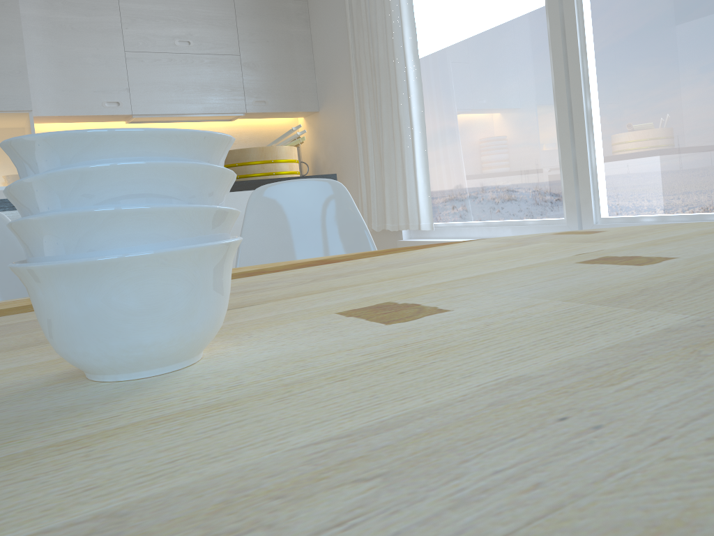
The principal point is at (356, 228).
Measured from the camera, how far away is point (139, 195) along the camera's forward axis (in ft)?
1.22

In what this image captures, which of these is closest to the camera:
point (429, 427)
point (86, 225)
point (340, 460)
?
point (340, 460)

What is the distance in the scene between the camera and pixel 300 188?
1.65m

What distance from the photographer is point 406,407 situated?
0.29 m

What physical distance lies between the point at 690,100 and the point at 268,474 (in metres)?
2.62

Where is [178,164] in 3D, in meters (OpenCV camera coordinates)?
(-0.11, -0.04, 0.38)

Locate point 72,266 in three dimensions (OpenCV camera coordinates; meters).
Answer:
(-0.16, 0.02, 0.36)

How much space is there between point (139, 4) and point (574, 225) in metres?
3.13

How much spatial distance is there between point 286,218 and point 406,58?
2.30m

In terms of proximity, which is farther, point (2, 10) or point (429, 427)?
point (2, 10)

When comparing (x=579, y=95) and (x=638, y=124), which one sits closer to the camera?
(x=638, y=124)

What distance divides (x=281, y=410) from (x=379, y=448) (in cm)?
8

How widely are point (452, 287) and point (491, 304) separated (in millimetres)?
119

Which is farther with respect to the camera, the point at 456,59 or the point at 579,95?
the point at 456,59

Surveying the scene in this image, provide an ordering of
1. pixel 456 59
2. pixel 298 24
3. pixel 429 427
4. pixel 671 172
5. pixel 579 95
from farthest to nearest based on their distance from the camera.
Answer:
pixel 298 24 > pixel 456 59 > pixel 579 95 > pixel 671 172 > pixel 429 427

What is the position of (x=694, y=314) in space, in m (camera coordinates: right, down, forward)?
(0.23, 0.06, 0.42)

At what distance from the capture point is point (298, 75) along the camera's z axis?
4715 mm

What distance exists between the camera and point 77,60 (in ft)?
12.9

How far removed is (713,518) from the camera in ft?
0.57

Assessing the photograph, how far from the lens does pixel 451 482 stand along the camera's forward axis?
0.21 meters

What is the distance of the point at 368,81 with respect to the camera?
4.02 metres

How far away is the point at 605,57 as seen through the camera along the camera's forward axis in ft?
8.88

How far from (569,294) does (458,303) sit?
0.09 meters
